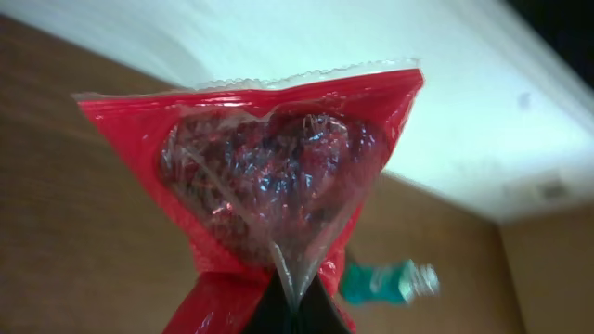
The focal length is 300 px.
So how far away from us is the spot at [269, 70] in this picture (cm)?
50.6 centimetres
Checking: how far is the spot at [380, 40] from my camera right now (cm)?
44.3 centimetres
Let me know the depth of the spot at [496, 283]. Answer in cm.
88.1 centimetres
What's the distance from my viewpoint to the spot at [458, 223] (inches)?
35.2 inches
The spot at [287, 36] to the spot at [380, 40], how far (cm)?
13.7 centimetres
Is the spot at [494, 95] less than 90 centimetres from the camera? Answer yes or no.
yes
